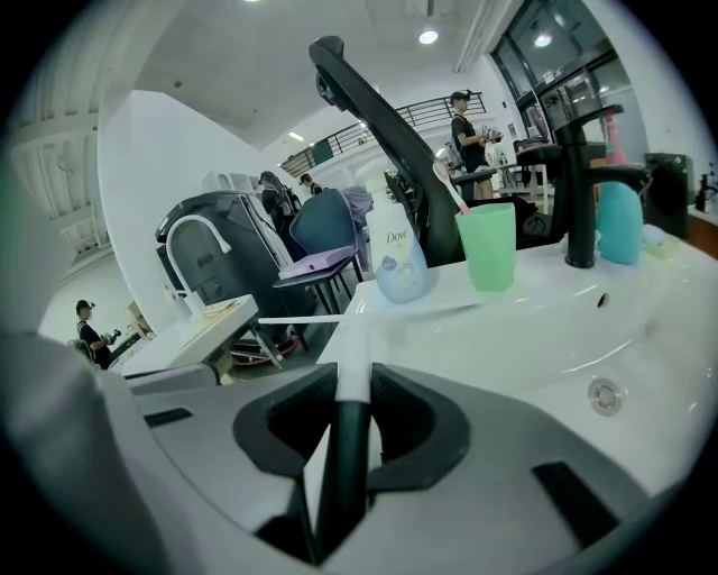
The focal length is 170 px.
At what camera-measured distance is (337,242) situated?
97.1cm

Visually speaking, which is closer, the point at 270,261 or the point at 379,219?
the point at 379,219

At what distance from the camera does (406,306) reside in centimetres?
20.8

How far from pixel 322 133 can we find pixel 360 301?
6.743 meters

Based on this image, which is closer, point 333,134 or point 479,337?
point 479,337

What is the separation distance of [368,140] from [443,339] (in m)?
6.387

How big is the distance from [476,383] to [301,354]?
0.992 meters

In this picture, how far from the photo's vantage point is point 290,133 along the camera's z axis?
447.2cm

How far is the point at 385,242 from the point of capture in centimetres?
18.3

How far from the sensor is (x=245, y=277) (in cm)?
80.3

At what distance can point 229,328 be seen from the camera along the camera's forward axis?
0.379 metres

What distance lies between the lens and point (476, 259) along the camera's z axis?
16.9 centimetres

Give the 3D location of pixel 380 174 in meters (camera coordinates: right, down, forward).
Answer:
(0.025, -0.116, 0.162)

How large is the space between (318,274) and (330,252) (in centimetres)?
14.2

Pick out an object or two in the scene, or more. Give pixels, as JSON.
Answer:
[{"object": "white shaft", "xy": [355, 363]}]

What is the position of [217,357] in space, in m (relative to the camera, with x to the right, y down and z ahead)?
(-0.357, 0.189, 0.341)

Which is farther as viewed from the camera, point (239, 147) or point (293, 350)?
point (239, 147)

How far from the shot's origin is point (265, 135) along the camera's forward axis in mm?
4024
